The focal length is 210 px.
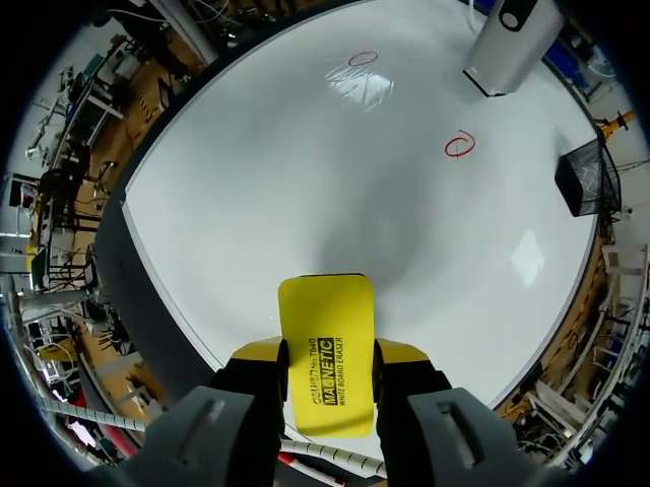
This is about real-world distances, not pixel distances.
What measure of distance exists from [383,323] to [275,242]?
0.116 meters

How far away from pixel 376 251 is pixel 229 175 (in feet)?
0.527

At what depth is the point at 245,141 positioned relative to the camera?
19.0cm

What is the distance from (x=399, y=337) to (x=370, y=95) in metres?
0.238

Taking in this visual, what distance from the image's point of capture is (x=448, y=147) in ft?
0.558

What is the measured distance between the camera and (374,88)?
0.179 m

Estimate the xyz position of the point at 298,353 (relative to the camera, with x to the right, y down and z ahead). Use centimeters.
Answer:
(-1.6, 5.2, 9.7)

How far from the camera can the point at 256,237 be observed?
0.185 metres

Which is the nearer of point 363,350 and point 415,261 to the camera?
point 363,350

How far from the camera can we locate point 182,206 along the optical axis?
0.196 meters

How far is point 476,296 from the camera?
16.4cm

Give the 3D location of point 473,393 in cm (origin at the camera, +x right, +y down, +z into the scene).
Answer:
(16.1, 16.3, 15.8)

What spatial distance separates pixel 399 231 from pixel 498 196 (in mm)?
119

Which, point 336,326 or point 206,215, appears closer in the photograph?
point 336,326

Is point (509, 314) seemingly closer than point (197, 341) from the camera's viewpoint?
Yes

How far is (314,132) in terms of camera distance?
0.183 metres

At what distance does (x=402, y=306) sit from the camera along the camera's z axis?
17.1 cm

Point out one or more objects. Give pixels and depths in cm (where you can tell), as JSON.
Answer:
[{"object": "eraser", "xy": [325, 346], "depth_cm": 9.6}, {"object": "probe", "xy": [513, 46]}]
